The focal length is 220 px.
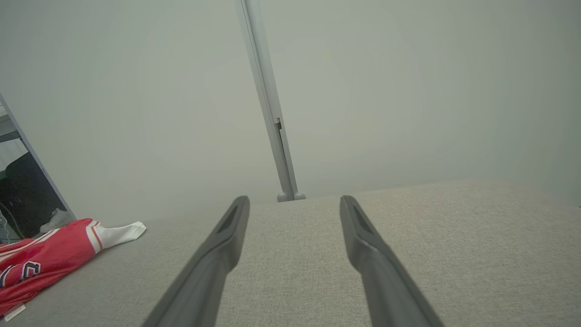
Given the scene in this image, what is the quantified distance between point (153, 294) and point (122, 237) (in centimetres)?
21.9

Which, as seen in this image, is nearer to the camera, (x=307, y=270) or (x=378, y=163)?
(x=307, y=270)

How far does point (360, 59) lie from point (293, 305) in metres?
0.606

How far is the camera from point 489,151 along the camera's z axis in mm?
627

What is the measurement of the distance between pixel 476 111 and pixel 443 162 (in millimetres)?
158

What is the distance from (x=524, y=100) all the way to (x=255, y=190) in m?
0.824

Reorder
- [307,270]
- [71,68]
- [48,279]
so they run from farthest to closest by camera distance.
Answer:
1. [71,68]
2. [48,279]
3. [307,270]

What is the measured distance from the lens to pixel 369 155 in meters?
0.688

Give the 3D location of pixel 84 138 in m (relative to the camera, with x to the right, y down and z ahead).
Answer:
(-0.772, -0.159, 0.817)

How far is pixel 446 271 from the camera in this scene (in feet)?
0.758

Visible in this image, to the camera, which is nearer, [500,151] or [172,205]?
[500,151]

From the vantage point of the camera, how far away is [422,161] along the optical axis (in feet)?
2.201

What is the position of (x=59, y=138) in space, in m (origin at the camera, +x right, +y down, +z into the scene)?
(-0.891, -0.164, 0.830)

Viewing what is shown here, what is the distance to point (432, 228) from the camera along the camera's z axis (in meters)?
0.298

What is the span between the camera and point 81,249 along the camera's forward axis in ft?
1.233

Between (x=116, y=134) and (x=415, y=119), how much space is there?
99.1 centimetres

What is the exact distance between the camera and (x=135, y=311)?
10.18 inches

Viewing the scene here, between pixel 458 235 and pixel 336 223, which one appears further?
pixel 336 223

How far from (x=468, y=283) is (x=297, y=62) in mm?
610

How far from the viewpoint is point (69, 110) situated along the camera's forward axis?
30.64 inches

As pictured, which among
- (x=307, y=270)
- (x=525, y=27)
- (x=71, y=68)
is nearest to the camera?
(x=307, y=270)

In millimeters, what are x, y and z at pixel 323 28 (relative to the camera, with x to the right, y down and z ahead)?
(85, -396, 578)

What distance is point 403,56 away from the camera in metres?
0.573
